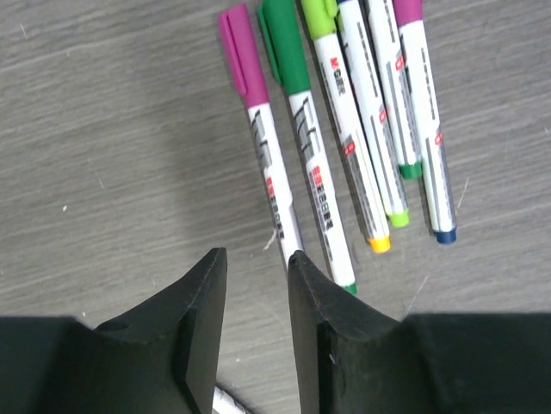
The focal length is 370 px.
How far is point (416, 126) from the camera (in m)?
0.161
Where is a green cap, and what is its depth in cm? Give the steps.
Pixel: (278, 21)
Edges: (266, 50), (300, 42)
Size in pixels = sqrt((300 - 266)**2 + (50 - 42)**2) = 35 px
Real size ~ 1.5 cm
Depth = focal length * real size / size in pixels = 370 * 1.5 / 35 = 15.9 cm
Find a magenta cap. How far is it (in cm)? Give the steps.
Pixel: (235, 26)
Edges: (228, 59), (257, 52)
Size in pixels = sqrt((257 - 228)**2 + (59 - 52)**2) = 30 px
Real size ~ 1.3 cm
Depth = focal length * real size / size in pixels = 370 * 1.3 / 30 = 16.0 cm
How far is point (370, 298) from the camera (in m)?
0.192
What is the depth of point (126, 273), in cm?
18.8
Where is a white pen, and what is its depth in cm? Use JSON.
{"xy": [372, 108], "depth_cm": 15.7}
